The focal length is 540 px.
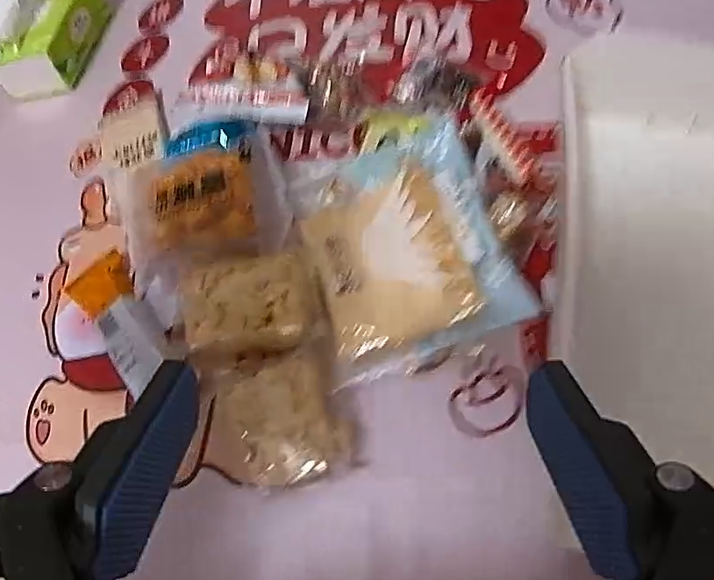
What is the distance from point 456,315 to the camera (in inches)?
12.17

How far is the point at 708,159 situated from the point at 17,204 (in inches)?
23.84

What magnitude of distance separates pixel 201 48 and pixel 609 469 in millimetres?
510

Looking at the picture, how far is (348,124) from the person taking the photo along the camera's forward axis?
0.401 meters

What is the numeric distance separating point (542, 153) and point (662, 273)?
12.7 centimetres

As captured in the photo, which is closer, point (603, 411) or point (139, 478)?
point (139, 478)

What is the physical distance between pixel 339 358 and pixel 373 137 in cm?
16.5

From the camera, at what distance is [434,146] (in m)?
0.340

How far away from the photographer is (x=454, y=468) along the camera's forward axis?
11.91 inches

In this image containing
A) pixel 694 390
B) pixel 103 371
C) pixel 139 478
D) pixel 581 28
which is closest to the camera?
pixel 139 478

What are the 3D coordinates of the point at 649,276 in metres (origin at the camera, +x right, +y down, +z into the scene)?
(0.197, -0.004, 0.325)

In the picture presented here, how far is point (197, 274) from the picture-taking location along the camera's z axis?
0.343 m

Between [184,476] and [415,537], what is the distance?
0.148m

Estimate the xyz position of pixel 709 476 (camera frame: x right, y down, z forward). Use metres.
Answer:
(0.217, 0.124, 0.270)

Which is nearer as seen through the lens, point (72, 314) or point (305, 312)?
point (305, 312)

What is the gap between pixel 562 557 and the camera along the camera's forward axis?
0.272m

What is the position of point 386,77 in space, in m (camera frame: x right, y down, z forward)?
(0.024, -0.176, 0.422)

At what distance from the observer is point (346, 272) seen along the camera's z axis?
326 mm

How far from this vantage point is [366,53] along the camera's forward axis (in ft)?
1.433

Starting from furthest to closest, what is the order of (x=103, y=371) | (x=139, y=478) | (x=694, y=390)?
(x=103, y=371), (x=694, y=390), (x=139, y=478)

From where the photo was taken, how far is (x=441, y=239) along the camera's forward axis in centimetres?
31.8

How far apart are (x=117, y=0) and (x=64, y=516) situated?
650 millimetres

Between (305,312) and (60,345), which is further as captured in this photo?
(60,345)
